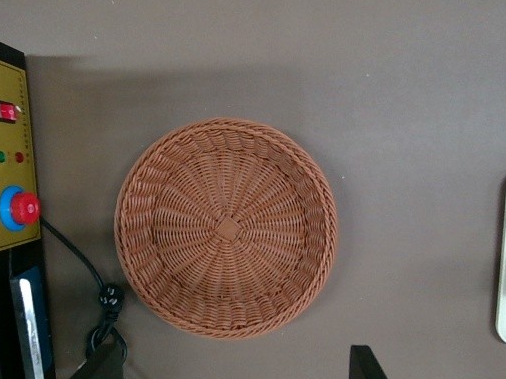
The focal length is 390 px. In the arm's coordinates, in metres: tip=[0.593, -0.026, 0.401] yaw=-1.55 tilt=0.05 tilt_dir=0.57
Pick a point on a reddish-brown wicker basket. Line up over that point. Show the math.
Reddish-brown wicker basket: at (226, 228)
Spot straight below the gripper: (265, 231)
Error right in the image ~ -0.054 m
Error up in the image ~ 0.005 m
Image right, in the arm's axes = (cos(yaw), sin(yaw)) = (cos(-1.55), sin(-1.55)) = (0.021, -1.000)
Image up, in the arm's axes = (-sin(yaw), cos(yaw)) = (1.000, 0.021)
Move = error right * image right + error up * image up = -0.054 * (0.021, -1.000) + 0.005 * (1.000, 0.021) = (0.004, 0.054) m
Target = tip + move = (0.593, -0.026) + (0.004, 0.054) = (0.597, 0.028) m
Length of the move = sqrt(0.004**2 + 0.054**2) = 0.054 m
Already lined up (within 0.02 m)? 0.054 >= 0.02, so no
